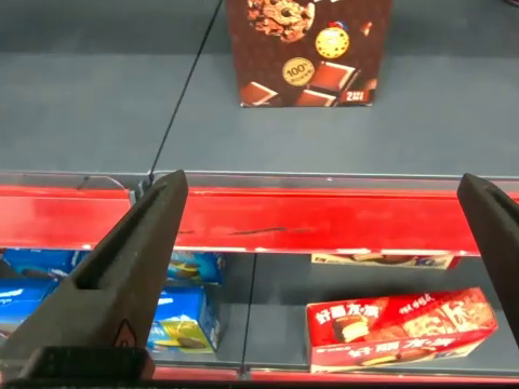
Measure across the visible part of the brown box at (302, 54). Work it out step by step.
Real size ~ 8.9 cm
Opposite edges: (233, 54), (383, 54)
Size in the image = 383 - 233 = 150 px
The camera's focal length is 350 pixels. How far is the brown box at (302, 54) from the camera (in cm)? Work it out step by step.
Depth = focal length * real size / size in the image = 350 * 8.9 / 150 = 20.8 cm
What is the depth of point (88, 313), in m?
0.069
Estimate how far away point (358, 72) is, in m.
0.216
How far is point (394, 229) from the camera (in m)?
0.206
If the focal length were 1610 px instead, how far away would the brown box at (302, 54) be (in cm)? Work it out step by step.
Depth = focal length * real size / size in the image = 1610 * 8.9 / 150 = 95.5 cm
